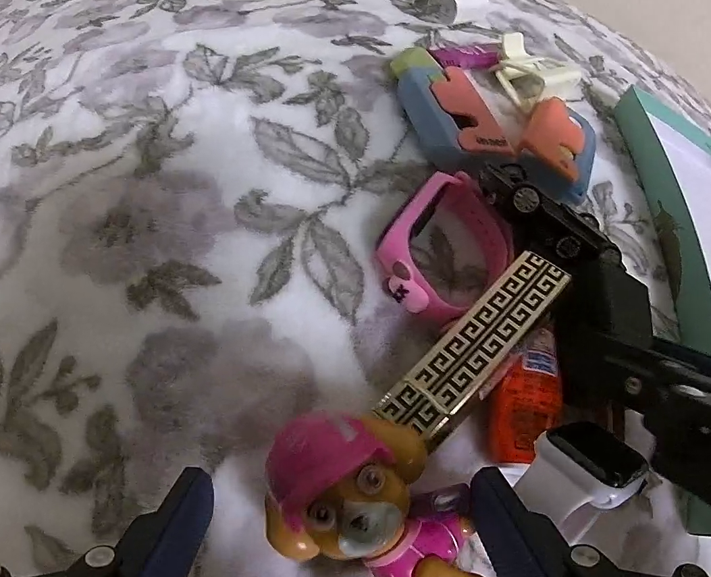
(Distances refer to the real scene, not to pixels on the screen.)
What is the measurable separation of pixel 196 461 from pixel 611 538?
0.17 metres

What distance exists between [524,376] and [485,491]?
0.05m

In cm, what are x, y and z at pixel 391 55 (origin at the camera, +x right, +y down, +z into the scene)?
(2.4, -14.8, 23.0)

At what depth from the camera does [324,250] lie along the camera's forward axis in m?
0.16

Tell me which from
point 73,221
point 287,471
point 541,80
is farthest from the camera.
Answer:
point 541,80

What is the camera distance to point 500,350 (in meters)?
0.12

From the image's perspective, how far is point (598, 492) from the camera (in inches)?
3.26

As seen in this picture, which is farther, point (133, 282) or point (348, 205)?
point (348, 205)

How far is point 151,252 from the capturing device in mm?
147

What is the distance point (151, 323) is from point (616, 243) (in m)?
0.22

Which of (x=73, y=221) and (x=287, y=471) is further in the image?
(x=73, y=221)

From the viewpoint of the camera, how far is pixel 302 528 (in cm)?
8.7

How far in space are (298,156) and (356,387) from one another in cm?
10.4

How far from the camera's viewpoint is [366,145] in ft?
0.61

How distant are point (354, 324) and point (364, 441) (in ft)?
0.19

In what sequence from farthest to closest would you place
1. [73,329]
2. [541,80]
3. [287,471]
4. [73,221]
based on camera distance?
[541,80]
[73,221]
[73,329]
[287,471]

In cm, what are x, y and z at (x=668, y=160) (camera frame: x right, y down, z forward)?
(18.8, -8.9, 19.2)

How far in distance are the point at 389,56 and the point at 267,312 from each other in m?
0.18

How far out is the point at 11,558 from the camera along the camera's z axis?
0.283ft

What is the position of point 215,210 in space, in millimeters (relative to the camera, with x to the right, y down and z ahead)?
(-55, -33, 159)

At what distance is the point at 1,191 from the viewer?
0.15 m

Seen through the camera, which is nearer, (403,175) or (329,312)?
(329,312)

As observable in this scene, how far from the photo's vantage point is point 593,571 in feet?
0.18
